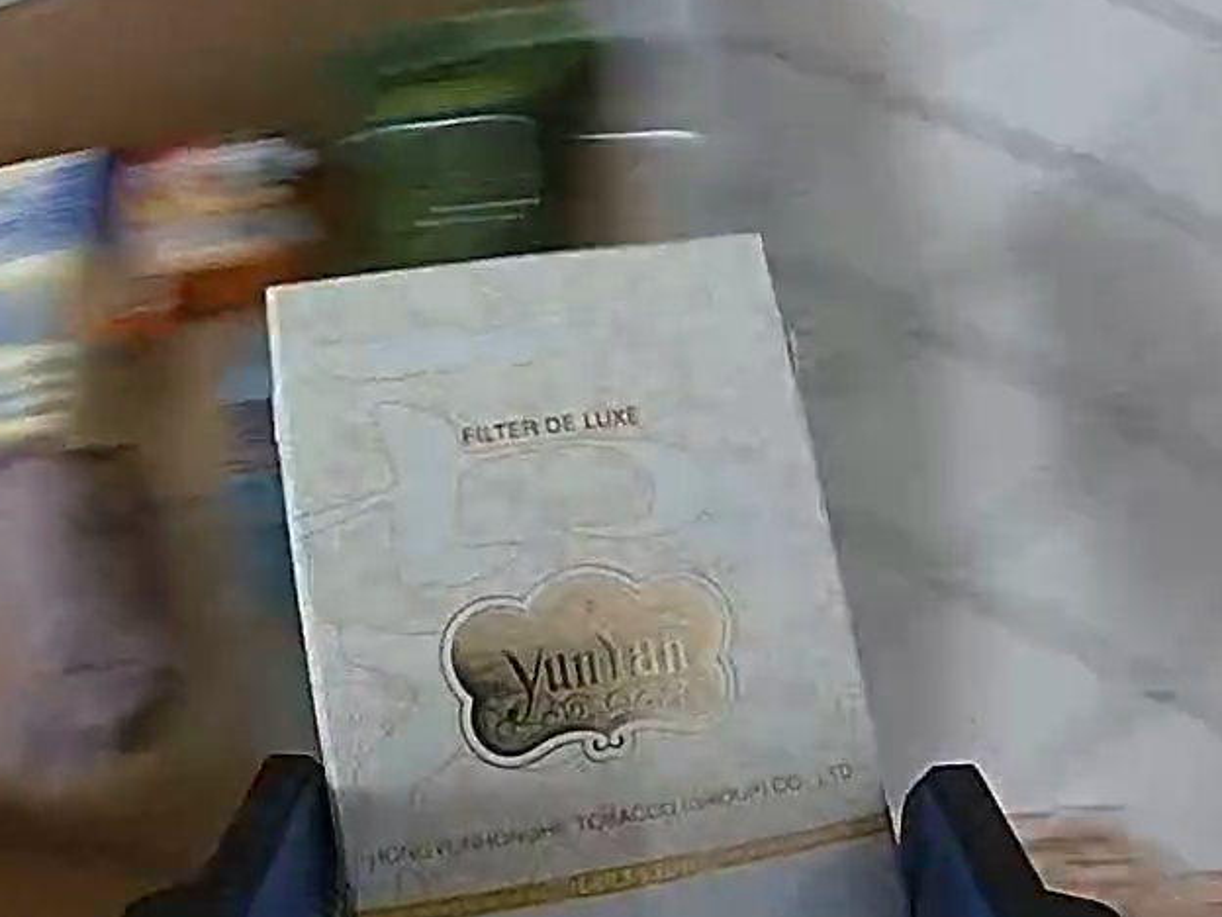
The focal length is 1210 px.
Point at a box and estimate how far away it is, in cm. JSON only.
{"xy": [621, 872], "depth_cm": 11.9}
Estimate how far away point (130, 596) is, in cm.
34.8
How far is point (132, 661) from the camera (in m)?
0.343
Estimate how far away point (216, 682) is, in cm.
36.5
